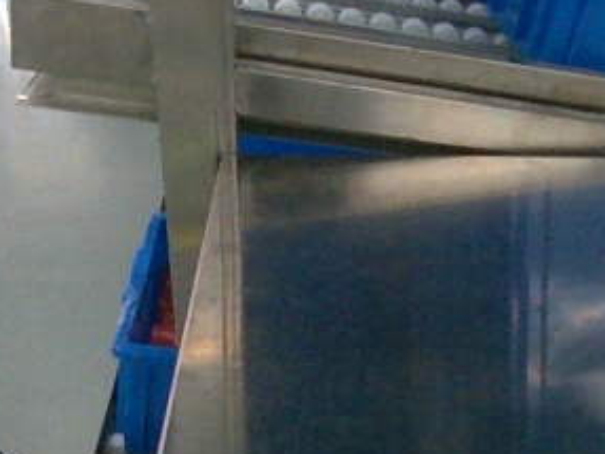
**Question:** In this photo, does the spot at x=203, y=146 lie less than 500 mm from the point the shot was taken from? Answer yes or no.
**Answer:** no

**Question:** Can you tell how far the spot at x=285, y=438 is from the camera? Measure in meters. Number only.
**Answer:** 0.41

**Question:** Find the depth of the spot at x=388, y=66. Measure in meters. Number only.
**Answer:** 0.77

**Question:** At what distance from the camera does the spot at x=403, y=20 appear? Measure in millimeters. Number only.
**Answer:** 1071

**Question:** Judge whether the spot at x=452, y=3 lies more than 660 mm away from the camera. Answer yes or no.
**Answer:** yes

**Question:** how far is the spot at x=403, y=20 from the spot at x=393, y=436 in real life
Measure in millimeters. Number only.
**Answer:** 750

